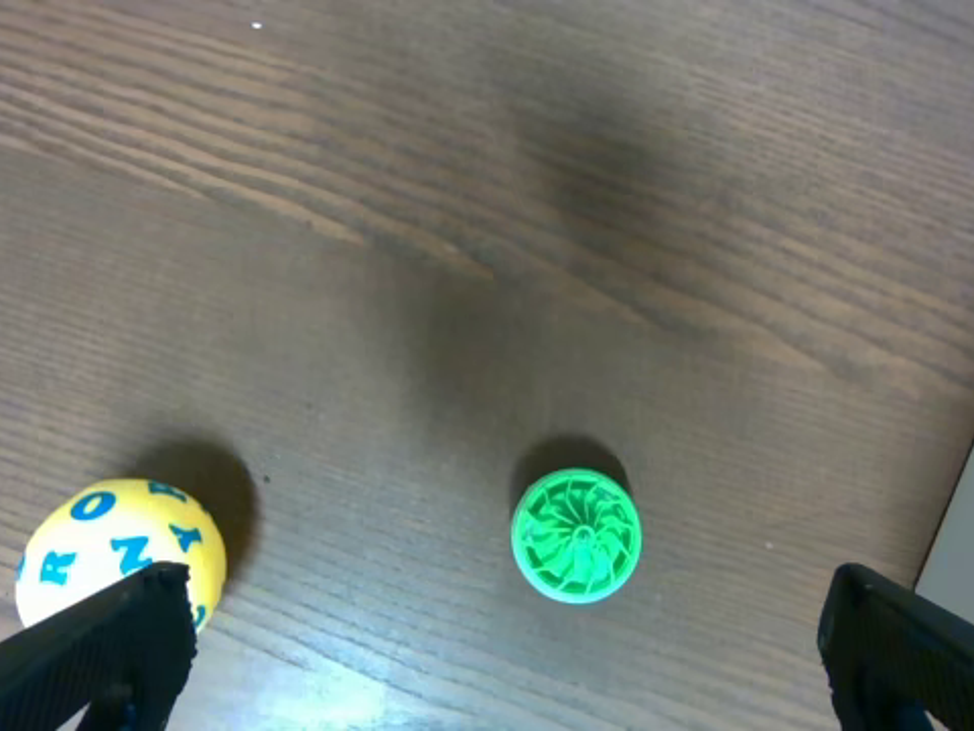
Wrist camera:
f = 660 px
What horizontal direction, left or right, takes the yellow ball to the green disc in this picture? right
If the gripper moves 80 millimeters forward, will its fingertips overshoot the green disc? Return a boolean. false
In the direction the gripper is pointing, would moving 200 millimeters leave the fingertips short of the yellow ball? Return a boolean. false
